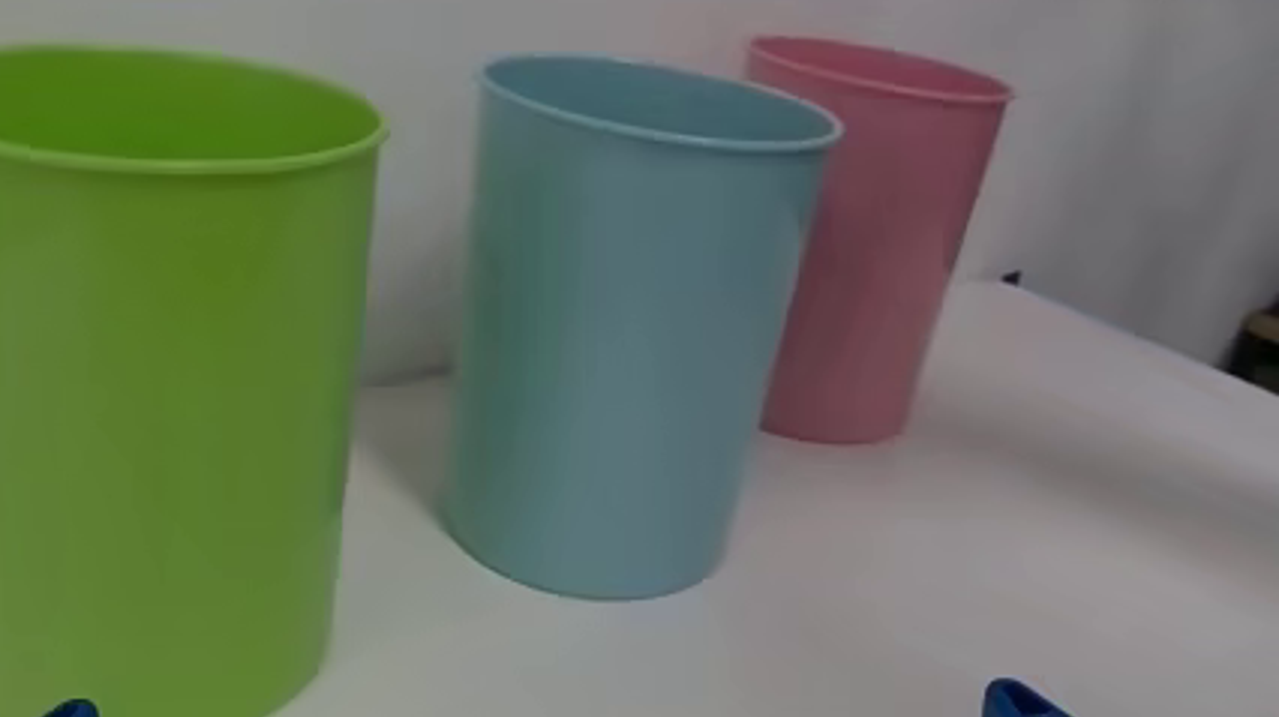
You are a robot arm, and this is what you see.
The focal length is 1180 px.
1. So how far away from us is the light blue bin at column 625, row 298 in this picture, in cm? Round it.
It's 46cm away.
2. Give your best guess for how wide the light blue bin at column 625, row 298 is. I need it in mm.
Looks like 132mm.
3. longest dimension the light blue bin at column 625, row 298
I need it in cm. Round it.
Estimated 26cm.
